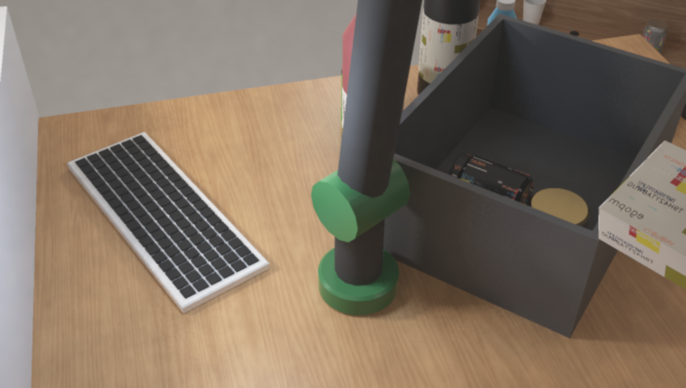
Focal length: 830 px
[INFO] the surface at (386, 266) depth (from camera): 1.07 m
[INFO] distance from the surface at (465, 288) to the keyboard at (167, 221): 0.42 m
[INFO] the keyboard at (167, 221) depth estimate: 1.15 m
[INFO] the surface at (552, 26) distance from viewpoint: 2.80 m
[INFO] range to the surface at (292, 360): 1.00 m
